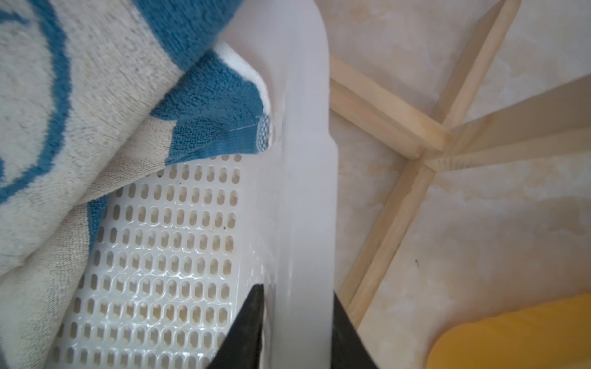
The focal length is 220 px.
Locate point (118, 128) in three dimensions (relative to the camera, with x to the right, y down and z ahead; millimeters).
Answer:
(-66, -20, 78)

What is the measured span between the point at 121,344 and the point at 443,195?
25.0 cm

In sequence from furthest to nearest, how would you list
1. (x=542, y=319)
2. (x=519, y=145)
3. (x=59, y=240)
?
(x=542, y=319) > (x=59, y=240) > (x=519, y=145)

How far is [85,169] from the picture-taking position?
85 millimetres

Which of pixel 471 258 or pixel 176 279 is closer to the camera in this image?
pixel 176 279

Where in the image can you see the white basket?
(304, 123)

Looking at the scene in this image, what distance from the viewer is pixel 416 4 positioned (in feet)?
0.592

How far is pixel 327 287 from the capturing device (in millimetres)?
63

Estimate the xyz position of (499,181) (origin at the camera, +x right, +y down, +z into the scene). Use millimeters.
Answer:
(163, -2, 178)

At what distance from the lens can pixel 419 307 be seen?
17.2cm

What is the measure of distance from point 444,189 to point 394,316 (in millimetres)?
100

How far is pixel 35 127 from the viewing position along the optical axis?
0.074 m

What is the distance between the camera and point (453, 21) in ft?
0.595

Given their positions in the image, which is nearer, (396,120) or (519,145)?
(519,145)

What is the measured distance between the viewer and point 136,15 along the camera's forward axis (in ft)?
0.190

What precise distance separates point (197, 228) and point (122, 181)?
0.052m

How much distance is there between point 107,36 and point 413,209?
0.565 feet

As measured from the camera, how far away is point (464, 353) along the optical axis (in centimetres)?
15.2
